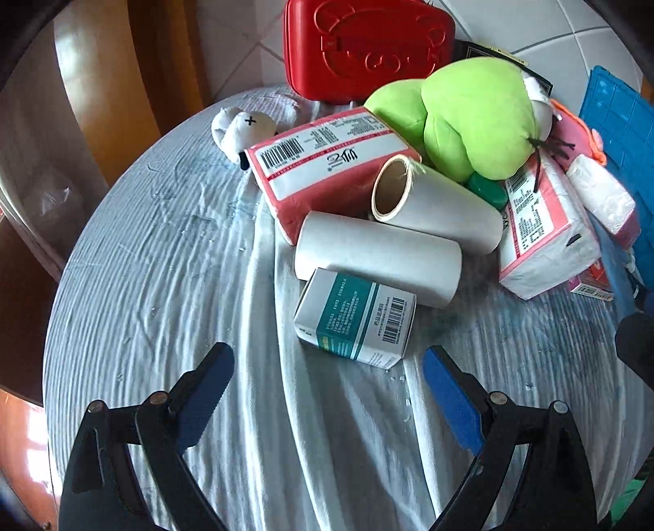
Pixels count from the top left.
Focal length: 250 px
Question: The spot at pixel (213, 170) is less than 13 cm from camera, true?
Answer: no

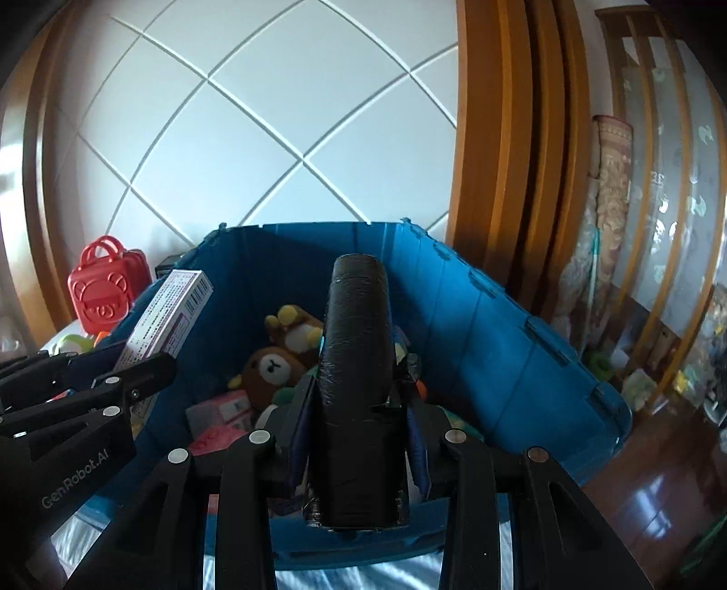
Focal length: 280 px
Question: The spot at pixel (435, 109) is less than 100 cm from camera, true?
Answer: yes

